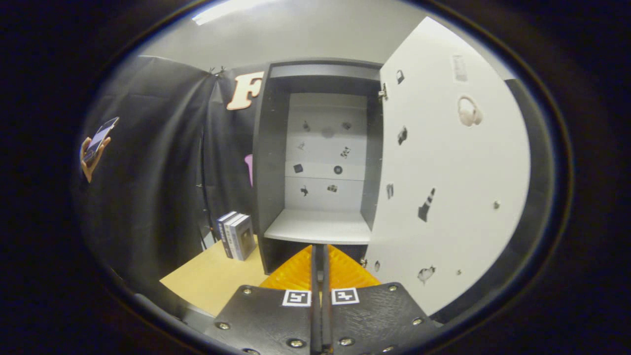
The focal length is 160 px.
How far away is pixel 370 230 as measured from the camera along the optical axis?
1.626ft

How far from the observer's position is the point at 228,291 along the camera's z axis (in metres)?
0.409

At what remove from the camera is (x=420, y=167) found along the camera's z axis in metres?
0.238

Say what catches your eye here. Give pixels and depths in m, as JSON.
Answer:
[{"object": "bare shelf", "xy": [319, 228], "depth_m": 0.511}, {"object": "counter", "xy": [217, 278], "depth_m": 0.462}]

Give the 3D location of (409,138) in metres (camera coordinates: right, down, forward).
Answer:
(0.181, -0.104, 0.276)

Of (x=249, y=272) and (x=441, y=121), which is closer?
(x=441, y=121)

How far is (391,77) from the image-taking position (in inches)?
12.64

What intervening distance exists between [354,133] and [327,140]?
0.412ft

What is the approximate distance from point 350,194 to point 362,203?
0.071 metres

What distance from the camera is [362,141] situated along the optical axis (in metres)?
0.673

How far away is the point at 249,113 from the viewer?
0.735 metres

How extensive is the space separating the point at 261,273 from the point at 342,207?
50.2 cm

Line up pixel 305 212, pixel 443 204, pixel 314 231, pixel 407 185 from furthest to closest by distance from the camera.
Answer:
pixel 305 212 > pixel 314 231 > pixel 407 185 > pixel 443 204

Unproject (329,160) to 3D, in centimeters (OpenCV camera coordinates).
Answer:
(4.5, -11.7, 68.9)

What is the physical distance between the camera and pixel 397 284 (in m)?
0.063

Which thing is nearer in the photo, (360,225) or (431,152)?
(431,152)

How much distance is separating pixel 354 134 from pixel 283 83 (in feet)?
1.301

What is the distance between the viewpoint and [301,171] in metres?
0.698
